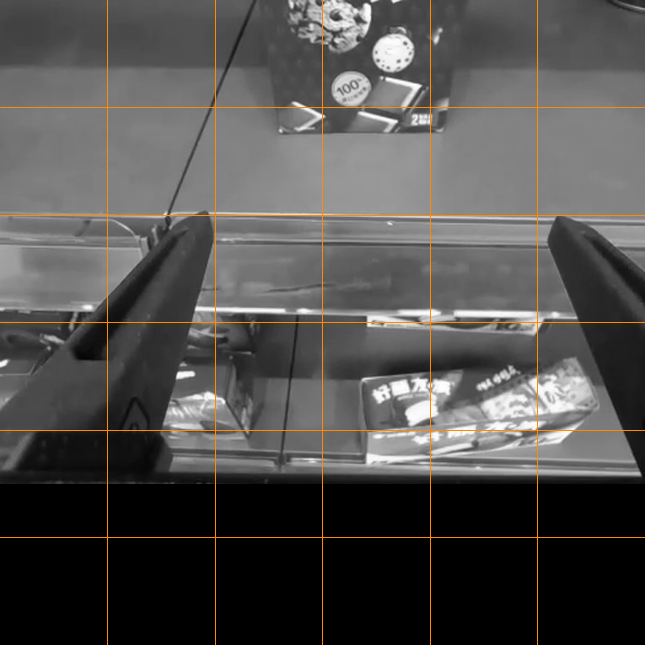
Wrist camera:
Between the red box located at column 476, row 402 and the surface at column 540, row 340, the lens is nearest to the red box located at column 476, row 402.
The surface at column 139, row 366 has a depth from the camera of 81 mm.
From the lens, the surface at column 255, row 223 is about 269 mm away.
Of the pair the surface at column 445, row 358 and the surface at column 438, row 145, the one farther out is the surface at column 445, row 358.
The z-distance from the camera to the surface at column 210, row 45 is 405 mm.
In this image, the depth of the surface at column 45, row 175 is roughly 307 mm.
